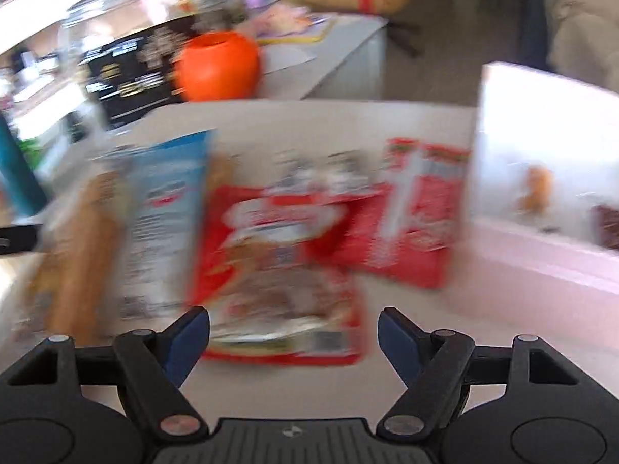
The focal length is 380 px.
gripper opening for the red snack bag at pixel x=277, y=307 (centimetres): 9
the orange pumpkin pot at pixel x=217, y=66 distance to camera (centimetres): 56
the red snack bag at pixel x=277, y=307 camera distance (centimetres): 19
